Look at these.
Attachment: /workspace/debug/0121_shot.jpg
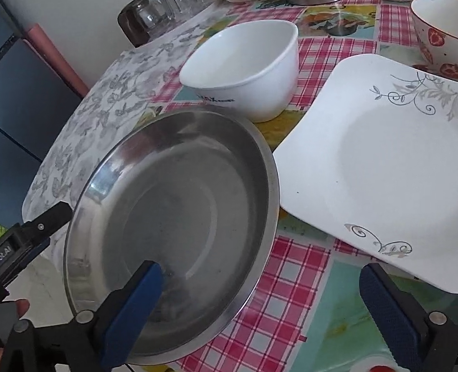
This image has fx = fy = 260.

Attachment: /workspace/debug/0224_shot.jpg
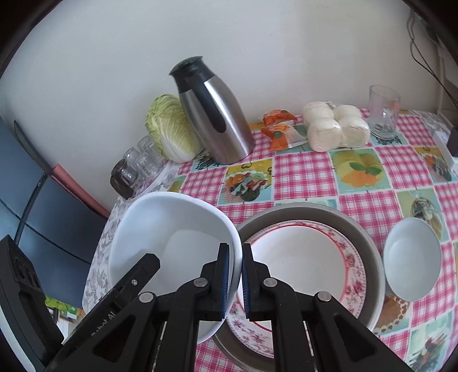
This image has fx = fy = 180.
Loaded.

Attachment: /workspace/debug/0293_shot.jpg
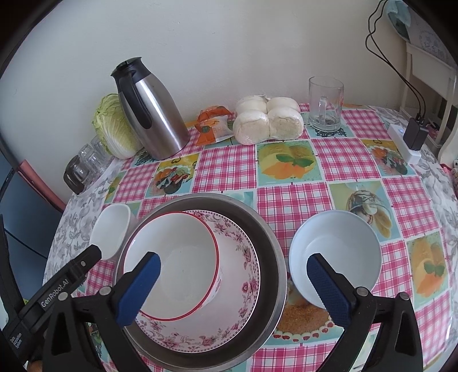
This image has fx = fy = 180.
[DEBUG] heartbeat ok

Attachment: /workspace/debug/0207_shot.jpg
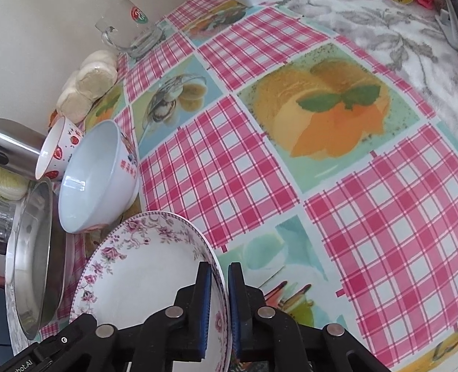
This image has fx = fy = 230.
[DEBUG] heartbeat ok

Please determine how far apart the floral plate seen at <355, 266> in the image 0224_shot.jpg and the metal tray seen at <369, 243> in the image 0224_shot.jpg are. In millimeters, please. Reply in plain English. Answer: Between the floral plate seen at <355, 266> in the image 0224_shot.jpg and the metal tray seen at <369, 243> in the image 0224_shot.jpg, the distance is 33mm.
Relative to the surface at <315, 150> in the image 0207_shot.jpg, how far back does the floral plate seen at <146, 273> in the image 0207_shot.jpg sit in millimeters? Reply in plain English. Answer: The depth gap between the surface at <315, 150> in the image 0207_shot.jpg and the farther floral plate seen at <146, 273> in the image 0207_shot.jpg is 26mm.
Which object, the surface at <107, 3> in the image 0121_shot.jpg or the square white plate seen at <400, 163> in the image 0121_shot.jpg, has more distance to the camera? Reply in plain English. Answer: Out of the surface at <107, 3> in the image 0121_shot.jpg and the square white plate seen at <400, 163> in the image 0121_shot.jpg, the one further from the camera is the surface at <107, 3> in the image 0121_shot.jpg.
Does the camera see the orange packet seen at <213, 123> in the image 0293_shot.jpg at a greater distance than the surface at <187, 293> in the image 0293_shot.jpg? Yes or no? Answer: Yes
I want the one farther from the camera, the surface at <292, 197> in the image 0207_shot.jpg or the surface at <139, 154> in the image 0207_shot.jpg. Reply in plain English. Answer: Between the surface at <292, 197> in the image 0207_shot.jpg and the surface at <139, 154> in the image 0207_shot.jpg, the object deeper in the scene is the surface at <139, 154> in the image 0207_shot.jpg.
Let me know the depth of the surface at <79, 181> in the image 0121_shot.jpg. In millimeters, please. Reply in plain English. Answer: The depth at the surface at <79, 181> in the image 0121_shot.jpg is 349mm.
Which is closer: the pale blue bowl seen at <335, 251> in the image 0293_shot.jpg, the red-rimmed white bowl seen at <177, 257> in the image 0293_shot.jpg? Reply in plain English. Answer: Comparing the pale blue bowl seen at <335, 251> in the image 0293_shot.jpg and the red-rimmed white bowl seen at <177, 257> in the image 0293_shot.jpg, the smaller distance from the camera belongs to the pale blue bowl.
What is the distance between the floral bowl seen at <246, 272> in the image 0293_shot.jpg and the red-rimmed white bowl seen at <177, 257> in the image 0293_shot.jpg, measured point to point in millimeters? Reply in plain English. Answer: Between the floral bowl seen at <246, 272> in the image 0293_shot.jpg and the red-rimmed white bowl seen at <177, 257> in the image 0293_shot.jpg, the distance is 92mm.
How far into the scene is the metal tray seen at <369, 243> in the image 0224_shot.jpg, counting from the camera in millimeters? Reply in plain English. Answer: The metal tray seen at <369, 243> in the image 0224_shot.jpg appears at a camera distance of 162mm.
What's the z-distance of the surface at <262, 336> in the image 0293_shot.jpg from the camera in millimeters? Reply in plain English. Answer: The photo places the surface at <262, 336> in the image 0293_shot.jpg at a depth of 126mm.
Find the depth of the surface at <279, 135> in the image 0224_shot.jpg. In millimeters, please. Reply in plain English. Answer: The camera sees the surface at <279, 135> in the image 0224_shot.jpg at a depth of 367mm.
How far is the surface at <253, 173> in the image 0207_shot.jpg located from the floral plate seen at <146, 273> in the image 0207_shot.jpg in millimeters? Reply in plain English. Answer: Measured point to point, the surface at <253, 173> in the image 0207_shot.jpg and the floral plate seen at <146, 273> in the image 0207_shot.jpg are 121mm apart.
